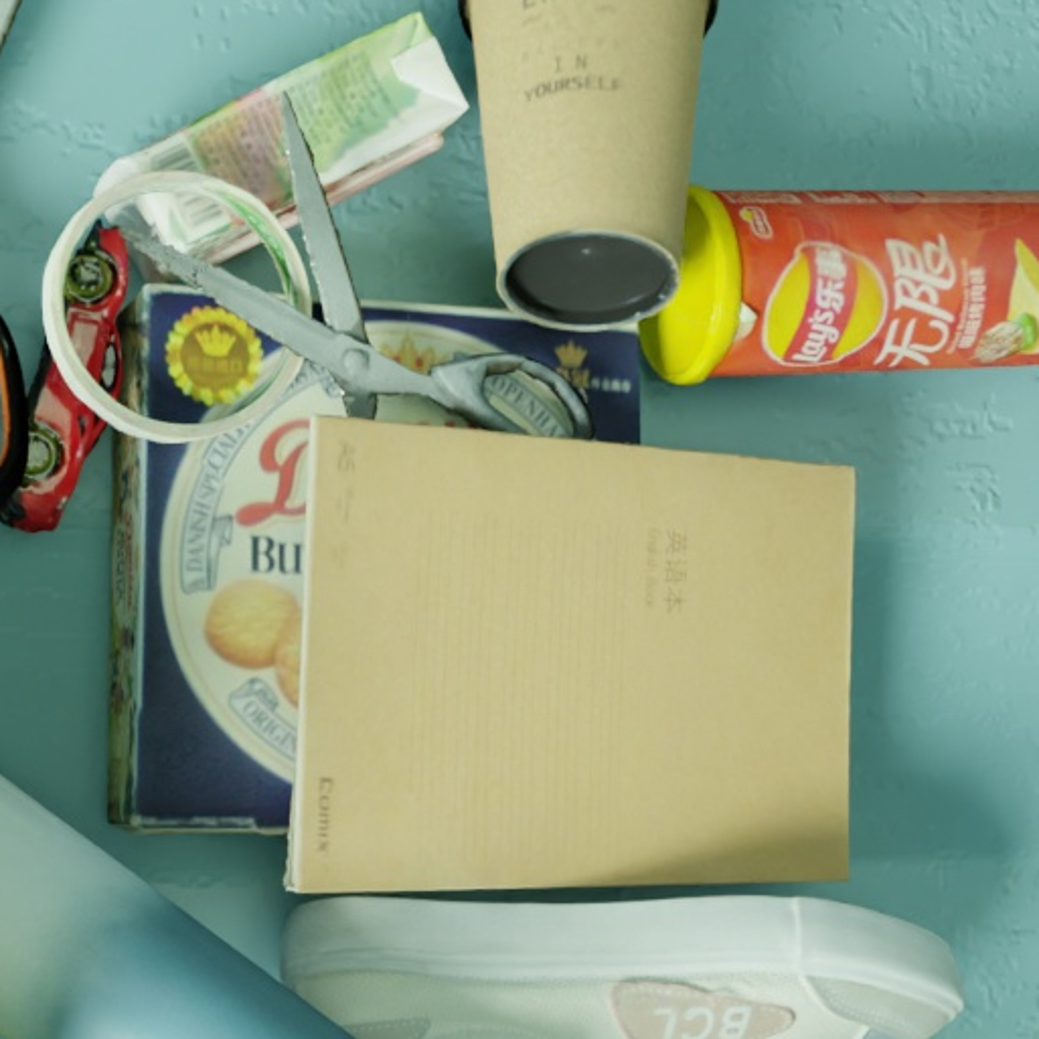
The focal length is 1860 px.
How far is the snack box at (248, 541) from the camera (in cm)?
63.8
